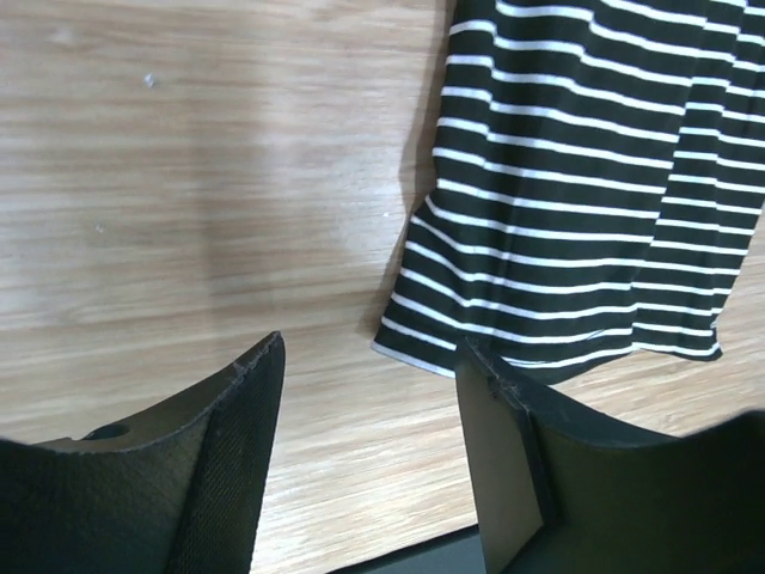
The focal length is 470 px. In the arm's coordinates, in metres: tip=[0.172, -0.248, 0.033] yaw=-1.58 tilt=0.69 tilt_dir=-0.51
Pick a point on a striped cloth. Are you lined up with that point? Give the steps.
Striped cloth: pixel (580, 236)
Going straight down, the gripper lands at: (348, 322)
Gap right in the image ≈ 0.083 m
Gap up in the image ≈ 0.030 m
Image right, in the arm's axes = (cos(yaw), sin(yaw)) = (cos(-1.58), sin(-1.58)) = (-0.009, -1.000)
Image up, in the arm's axes = (-sin(yaw), cos(yaw)) = (1.000, -0.009)
Move = gap right · image right + gap up · image up = 0.083 · (-0.009, -1.000) + 0.030 · (1.000, -0.009) = (0.029, -0.083) m
New position = tip + move = (0.172, -0.248) + (0.029, -0.083) = (0.201, -0.331) m
Length of the move = √(0.029² + (-0.083)²) = 0.088 m
Lined up (within 0.02 m)? 0.088 ≥ 0.02, so no
